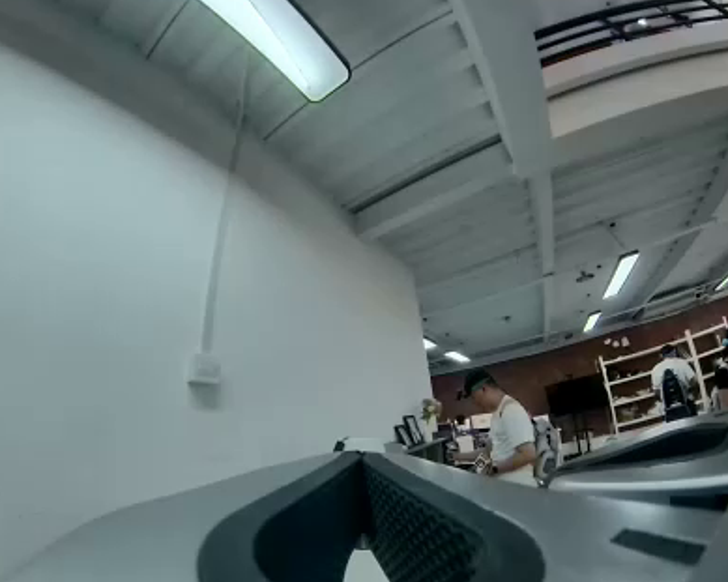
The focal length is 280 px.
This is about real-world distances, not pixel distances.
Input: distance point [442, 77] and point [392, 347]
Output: 5.1 ft
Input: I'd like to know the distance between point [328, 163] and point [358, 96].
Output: 1.4 ft
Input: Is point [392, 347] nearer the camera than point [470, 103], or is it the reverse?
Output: point [470, 103]
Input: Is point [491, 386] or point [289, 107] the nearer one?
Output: point [289, 107]
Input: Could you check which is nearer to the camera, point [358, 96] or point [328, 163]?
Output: point [358, 96]
